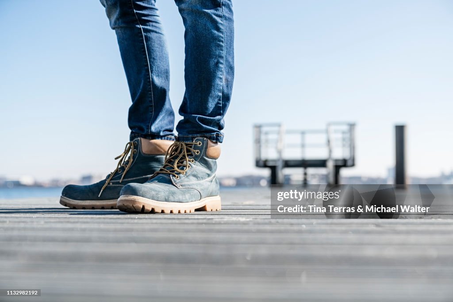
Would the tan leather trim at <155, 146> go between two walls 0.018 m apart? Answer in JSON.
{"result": false}
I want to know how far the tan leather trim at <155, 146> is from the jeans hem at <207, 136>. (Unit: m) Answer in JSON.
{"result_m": 0.18}
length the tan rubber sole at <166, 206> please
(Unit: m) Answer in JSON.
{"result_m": 0.27}
